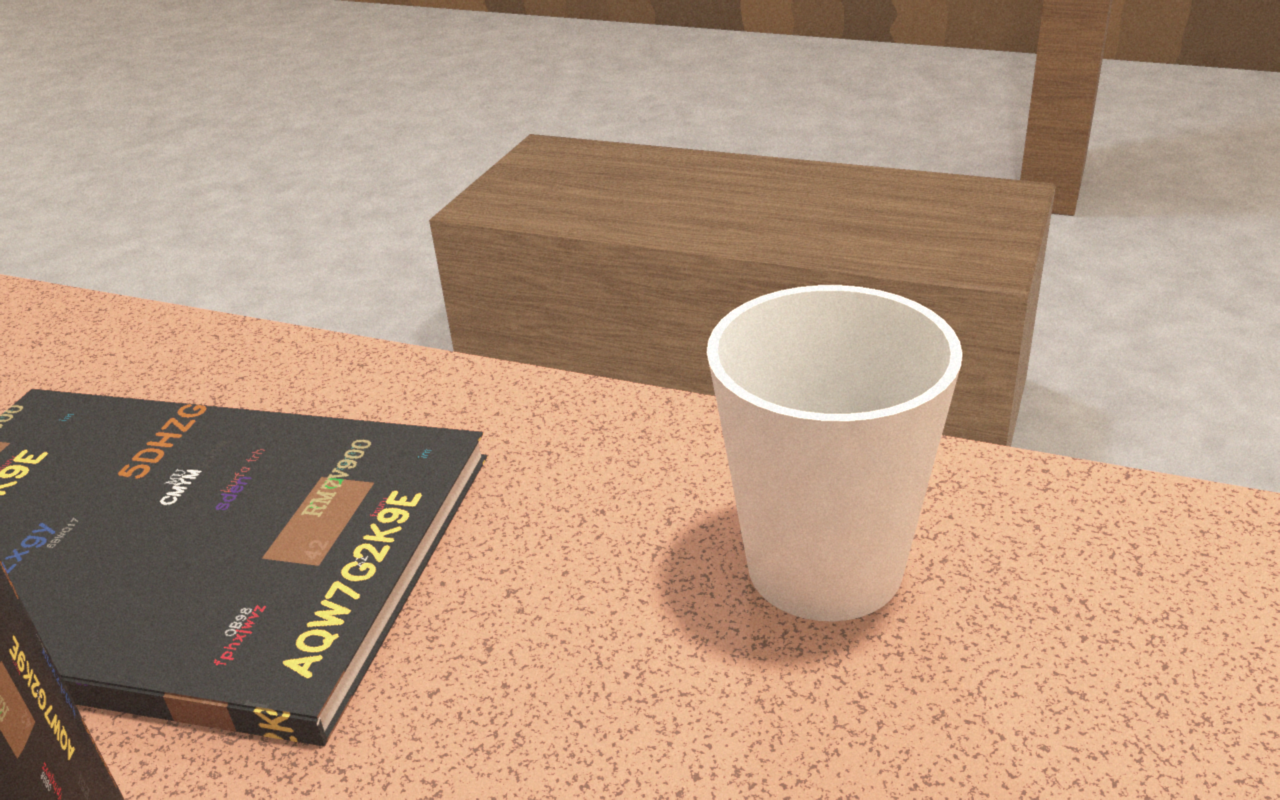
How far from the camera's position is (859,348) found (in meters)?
0.361

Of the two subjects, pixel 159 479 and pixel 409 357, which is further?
pixel 409 357

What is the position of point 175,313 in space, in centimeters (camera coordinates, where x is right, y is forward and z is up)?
(-22.1, 54.7, 4.1)

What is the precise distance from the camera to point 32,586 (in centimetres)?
37.6

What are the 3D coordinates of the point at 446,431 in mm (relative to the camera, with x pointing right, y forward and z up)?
(-73, 433, -12)

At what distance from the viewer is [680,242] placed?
148.4cm

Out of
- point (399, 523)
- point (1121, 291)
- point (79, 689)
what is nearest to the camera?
point (79, 689)

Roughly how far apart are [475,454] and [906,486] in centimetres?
17.3

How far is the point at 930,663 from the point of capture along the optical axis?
0.340 meters

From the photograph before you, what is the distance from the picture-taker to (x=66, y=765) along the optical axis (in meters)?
0.208

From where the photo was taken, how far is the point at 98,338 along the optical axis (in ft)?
1.745

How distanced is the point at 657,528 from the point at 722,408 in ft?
0.276

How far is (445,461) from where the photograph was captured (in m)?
0.417

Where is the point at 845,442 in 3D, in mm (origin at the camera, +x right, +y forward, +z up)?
(55, 304, -11)

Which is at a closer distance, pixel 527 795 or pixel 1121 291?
pixel 527 795

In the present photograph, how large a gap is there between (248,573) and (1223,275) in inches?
76.93

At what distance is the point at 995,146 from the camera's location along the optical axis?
96.57 inches

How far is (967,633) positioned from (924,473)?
0.186 feet

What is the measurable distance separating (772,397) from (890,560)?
0.208 feet

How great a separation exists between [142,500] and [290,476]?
0.052m

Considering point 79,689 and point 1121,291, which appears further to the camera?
point 1121,291

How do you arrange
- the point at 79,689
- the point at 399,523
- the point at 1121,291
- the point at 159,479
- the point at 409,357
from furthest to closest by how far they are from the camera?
the point at 1121,291 > the point at 409,357 > the point at 159,479 > the point at 399,523 > the point at 79,689

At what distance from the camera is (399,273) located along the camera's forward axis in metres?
2.156
